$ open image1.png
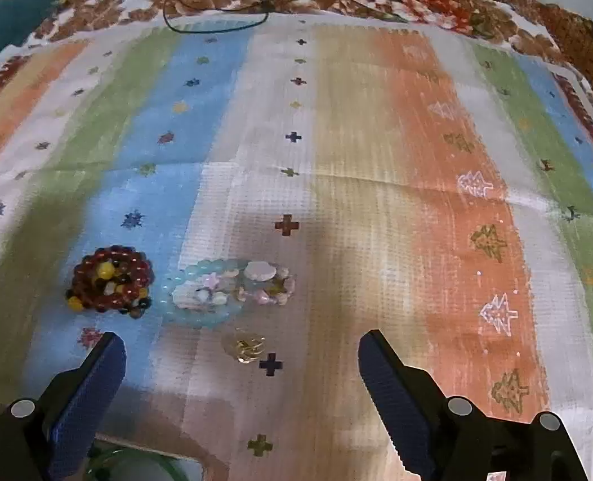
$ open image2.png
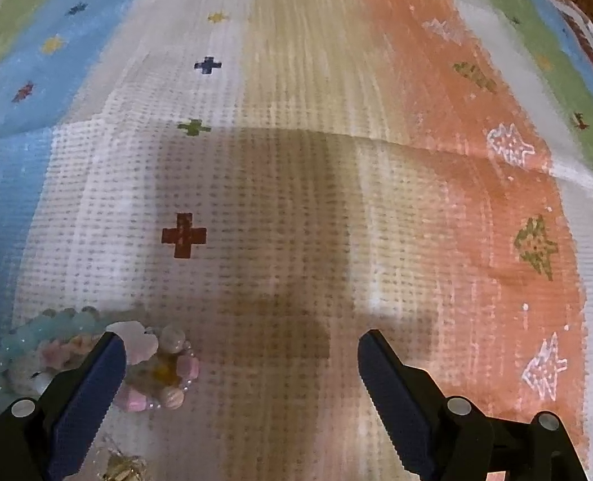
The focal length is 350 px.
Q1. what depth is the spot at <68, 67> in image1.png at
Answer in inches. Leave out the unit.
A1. 18.5

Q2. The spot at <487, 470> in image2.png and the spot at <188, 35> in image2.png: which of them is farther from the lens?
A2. spot at <188, 35> in image2.png

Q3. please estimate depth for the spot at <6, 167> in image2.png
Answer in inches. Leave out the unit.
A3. 5.8

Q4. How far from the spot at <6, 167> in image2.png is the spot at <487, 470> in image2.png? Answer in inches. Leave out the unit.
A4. 9.7

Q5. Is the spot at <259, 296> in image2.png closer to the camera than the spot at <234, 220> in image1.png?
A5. Yep

